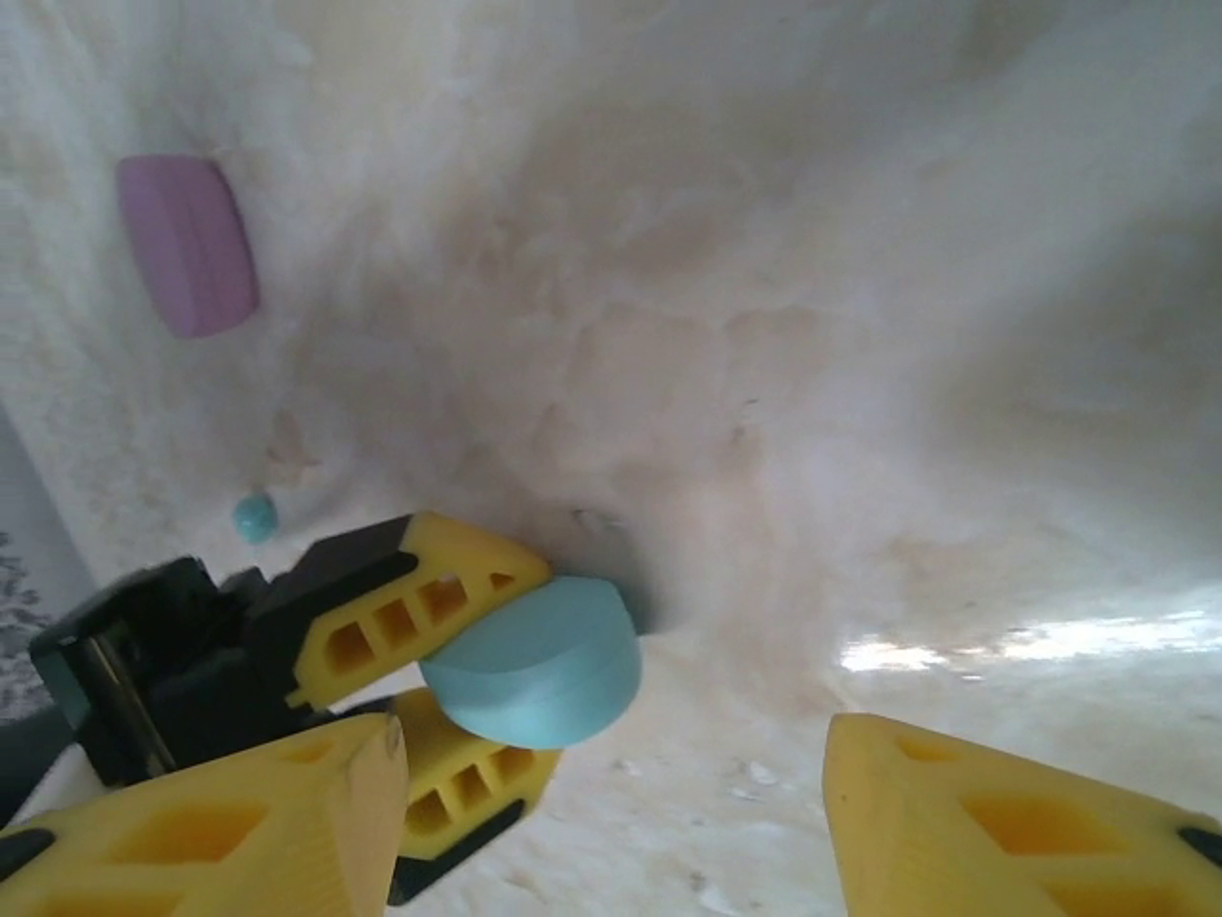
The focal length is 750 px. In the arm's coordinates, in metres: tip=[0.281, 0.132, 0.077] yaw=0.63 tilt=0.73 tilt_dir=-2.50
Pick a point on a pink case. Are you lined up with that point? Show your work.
Pink case: pixel (176, 199)
Where the gripper would land if it went straight down: (857, 537)
Gap right in the picture ≈ -0.223 m
Gap up in the picture ≈ 0.044 m
Picture right, in the arm's axes = (cos(yaw), sin(yaw)) = (cos(0.63), sin(0.63)) = (0.808, 0.589)
Picture up, in the arm's axes = (-sin(yaw), cos(yaw)) = (-0.589, 0.808)
Move = gap right * picture right + gap up * picture up = -0.223 * (0.808, 0.589) + 0.044 * (-0.589, 0.808) = (-0.206, -0.096) m
Goal = tip + move = (0.281, 0.132) + (-0.206, -0.096) = (0.075, 0.036) m
Distance to move = sqrt((-0.206)^2 + (-0.096)^2) = 0.227 m
Lined up (within 0.02 m)? 0.227 >= 0.02, so no
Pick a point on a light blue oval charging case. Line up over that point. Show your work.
Light blue oval charging case: pixel (541, 673)
Where the gripper would land if it went straight down: (857, 537)
Gap right in the picture ≈ -0.048 m
Gap up in the picture ≈ -0.037 m
Picture right, in the arm's axes = (cos(yaw), sin(yaw)) = (cos(0.63), sin(0.63)) = (0.808, 0.589)
Picture up, in the arm's axes = (-sin(yaw), cos(yaw)) = (-0.589, 0.808)
Move = gap right * picture right + gap up * picture up = -0.048 * (0.808, 0.589) + (-0.037) * (-0.589, 0.808) = (-0.017, -0.058) m
Goal = tip + move = (0.281, 0.132) + (-0.017, -0.058) = (0.264, 0.074) m
Distance to move = sqrt((-0.017)^2 + (-0.058)^2) = 0.060 m
Lined up to begin with (within 0.02 m)? 0.060 >= 0.02, so no
